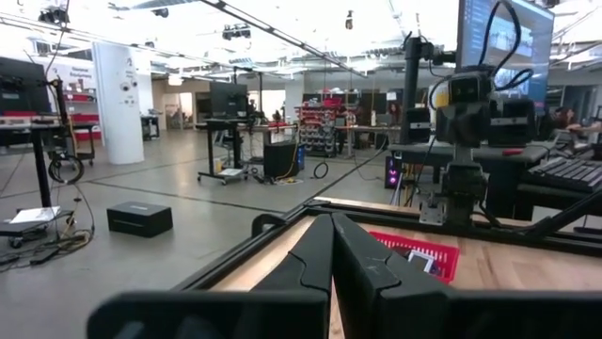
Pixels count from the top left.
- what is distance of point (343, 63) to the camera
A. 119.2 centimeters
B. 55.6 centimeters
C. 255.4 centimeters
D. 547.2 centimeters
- D. 547.2 centimeters
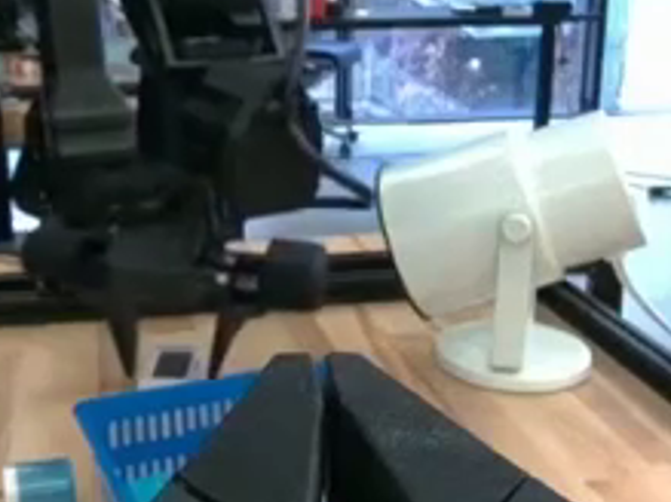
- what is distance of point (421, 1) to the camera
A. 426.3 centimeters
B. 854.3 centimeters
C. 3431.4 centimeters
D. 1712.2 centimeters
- A. 426.3 centimeters
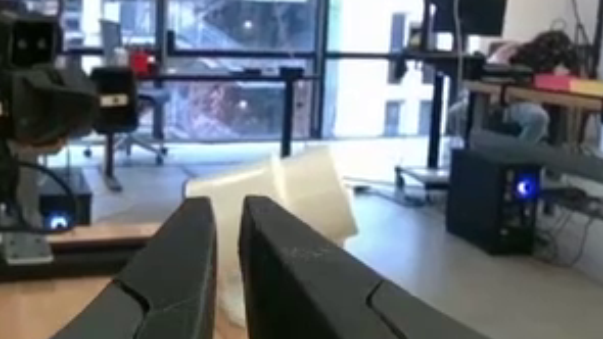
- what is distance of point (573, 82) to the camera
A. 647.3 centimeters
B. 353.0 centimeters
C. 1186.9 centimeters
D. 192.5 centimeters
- B. 353.0 centimeters
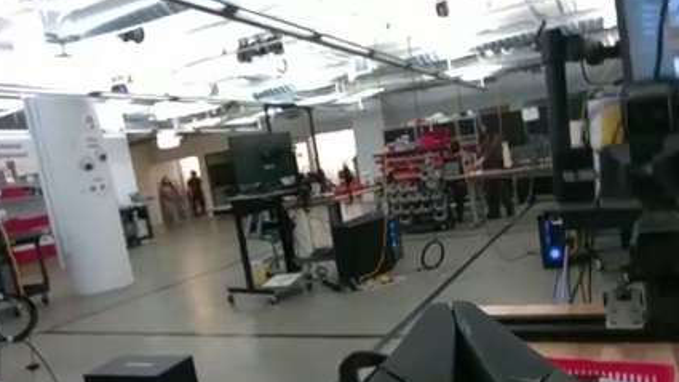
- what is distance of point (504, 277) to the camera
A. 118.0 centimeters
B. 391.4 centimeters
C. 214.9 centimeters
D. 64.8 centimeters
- B. 391.4 centimeters
